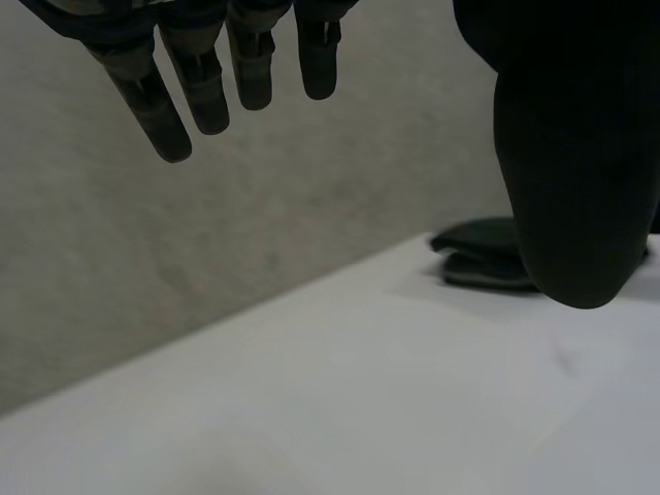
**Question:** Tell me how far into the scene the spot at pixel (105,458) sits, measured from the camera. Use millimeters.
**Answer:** about 395 millimeters

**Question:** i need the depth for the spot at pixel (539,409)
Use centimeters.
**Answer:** about 33.0 centimeters

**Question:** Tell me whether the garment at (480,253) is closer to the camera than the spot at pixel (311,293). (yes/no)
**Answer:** yes

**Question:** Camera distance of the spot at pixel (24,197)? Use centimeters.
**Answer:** about 53.9 centimeters

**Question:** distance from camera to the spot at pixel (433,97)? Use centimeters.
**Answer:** about 99.0 centimeters

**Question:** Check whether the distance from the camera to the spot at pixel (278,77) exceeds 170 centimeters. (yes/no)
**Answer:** no

